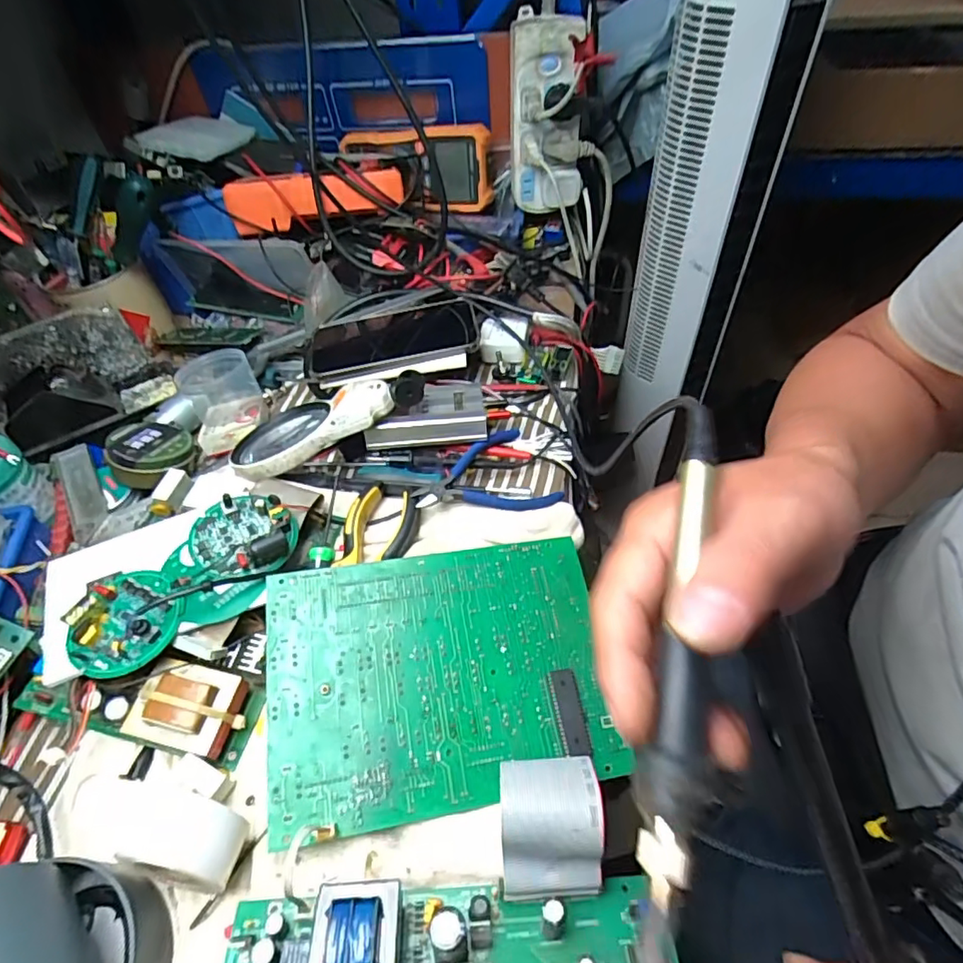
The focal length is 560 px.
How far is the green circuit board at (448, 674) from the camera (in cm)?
35.9
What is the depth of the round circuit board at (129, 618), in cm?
36.7
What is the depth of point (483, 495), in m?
0.446
